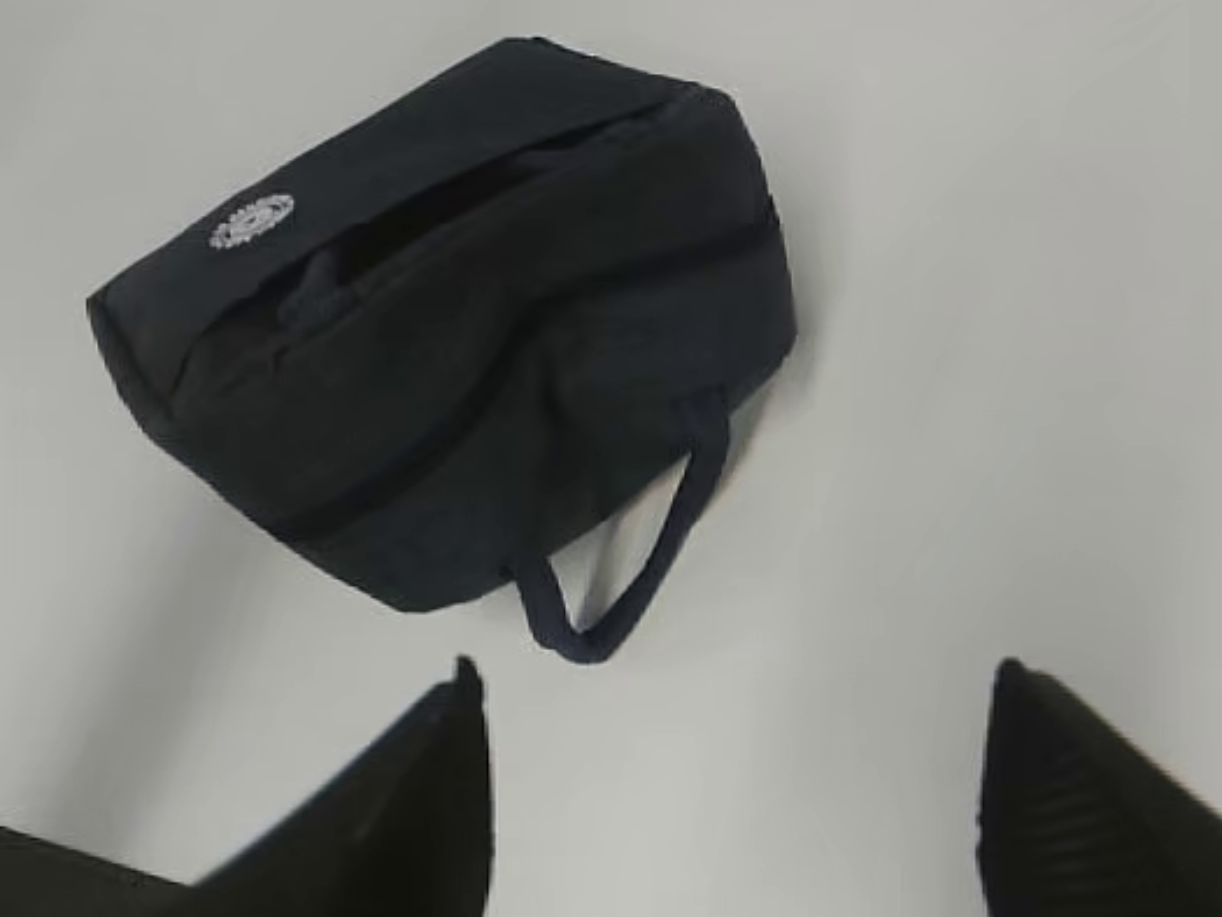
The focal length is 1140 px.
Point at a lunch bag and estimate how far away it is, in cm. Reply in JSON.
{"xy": [466, 306], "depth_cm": 36.4}
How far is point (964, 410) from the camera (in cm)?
53.5
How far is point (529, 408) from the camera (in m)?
0.397
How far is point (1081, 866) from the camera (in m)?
0.093
